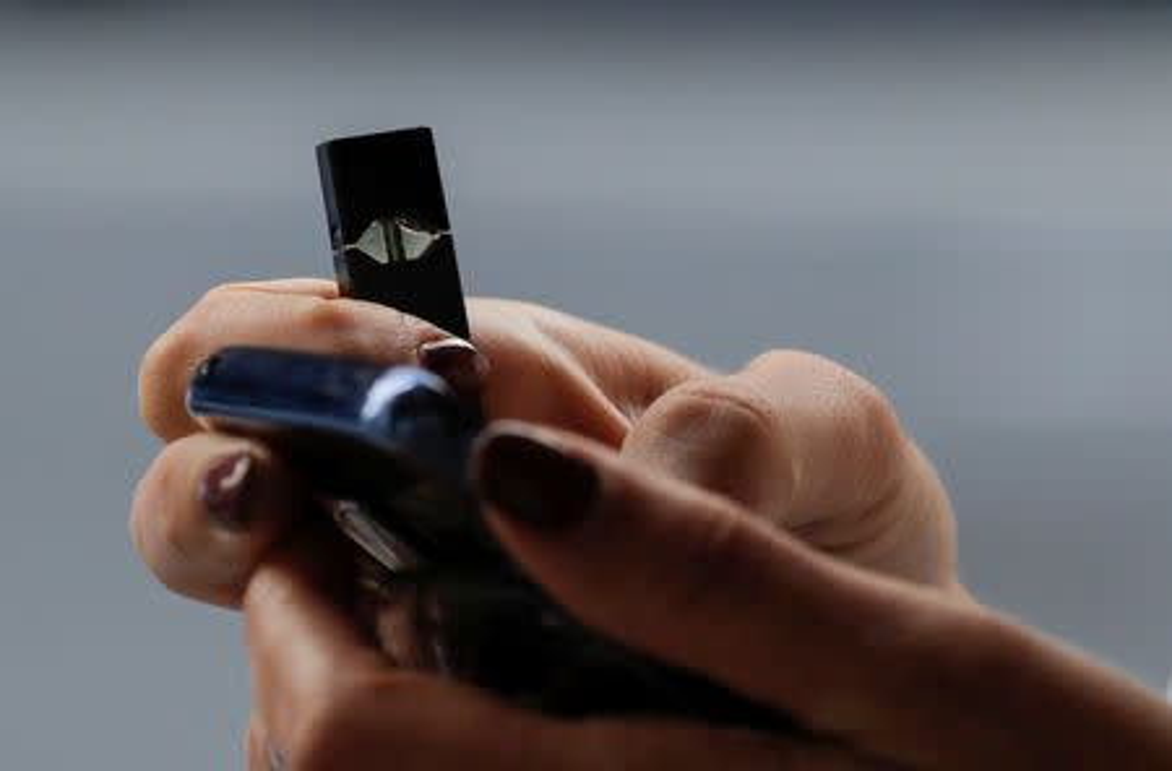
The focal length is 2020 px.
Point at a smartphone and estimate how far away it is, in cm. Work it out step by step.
Location: (438, 535)
Opposite edges: (235, 347), (782, 722)
Size in the image = √((782 - 235)² + (722 - 347)²) = 663 px
Actual size ≈ 7.1 cm
Depth = focal length · actual size / size in the image = 2020 · 7.1 / 663 = 21.6 cm
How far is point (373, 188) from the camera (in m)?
0.279
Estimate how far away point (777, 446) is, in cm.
28.7
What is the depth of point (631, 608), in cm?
20.2
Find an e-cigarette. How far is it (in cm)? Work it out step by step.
Location: (391, 225)
Opposite edges: (358, 136), (454, 334)
Size in the image = √((454 - 358)² + (334 - 136)²) = 220 px
Actual size ≈ 3.1 cm
Depth = focal length · actual size / size in the image = 2020 · 3.1 / 220 = 28.5 cm
